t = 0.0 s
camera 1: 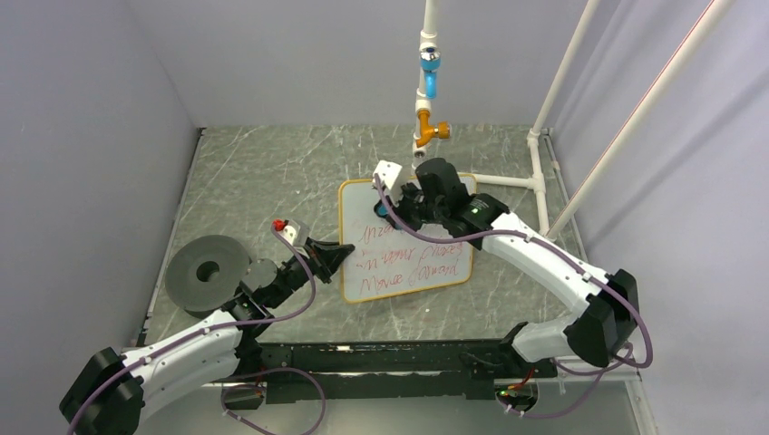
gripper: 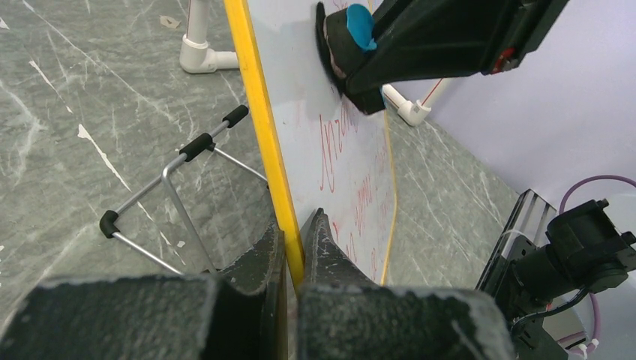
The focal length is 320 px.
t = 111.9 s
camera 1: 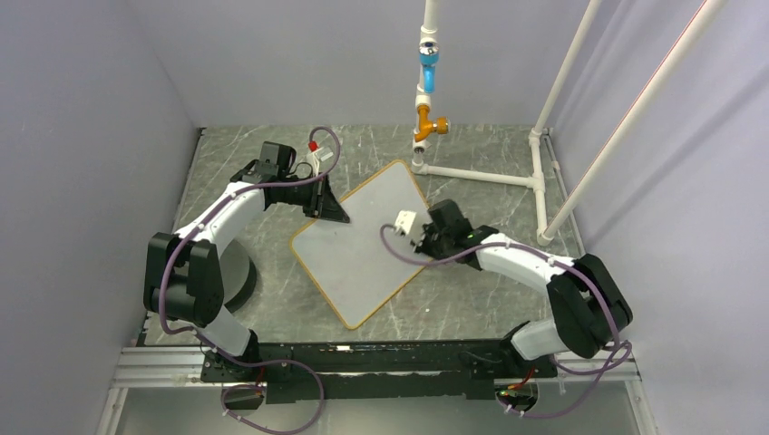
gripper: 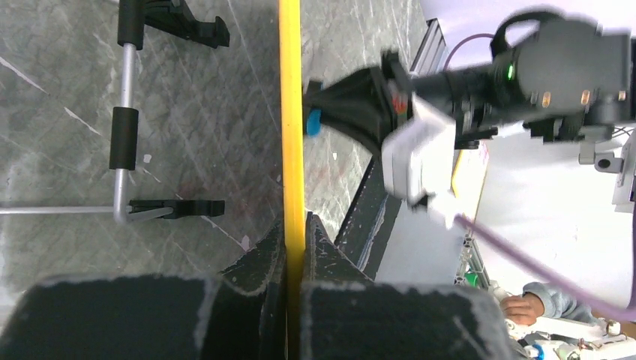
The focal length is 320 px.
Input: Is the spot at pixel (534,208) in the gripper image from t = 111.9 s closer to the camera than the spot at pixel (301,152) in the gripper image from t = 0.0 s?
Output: nope
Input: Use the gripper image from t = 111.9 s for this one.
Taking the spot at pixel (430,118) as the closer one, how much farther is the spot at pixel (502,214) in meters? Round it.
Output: 1.11 m
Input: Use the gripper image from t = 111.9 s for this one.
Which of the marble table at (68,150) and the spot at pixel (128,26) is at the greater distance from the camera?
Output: the marble table at (68,150)
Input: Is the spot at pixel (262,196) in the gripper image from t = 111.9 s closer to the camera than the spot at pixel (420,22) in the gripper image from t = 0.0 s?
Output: nope
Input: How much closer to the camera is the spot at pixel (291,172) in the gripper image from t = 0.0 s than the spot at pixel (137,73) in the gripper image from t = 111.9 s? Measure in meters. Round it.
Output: 0.12 m
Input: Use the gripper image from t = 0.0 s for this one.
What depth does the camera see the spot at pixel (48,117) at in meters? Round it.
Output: 0.33 m
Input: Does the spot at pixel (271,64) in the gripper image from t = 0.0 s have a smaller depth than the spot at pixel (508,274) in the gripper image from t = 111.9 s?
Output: yep
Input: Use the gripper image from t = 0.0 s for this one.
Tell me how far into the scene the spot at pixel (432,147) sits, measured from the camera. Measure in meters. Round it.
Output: 0.63 m
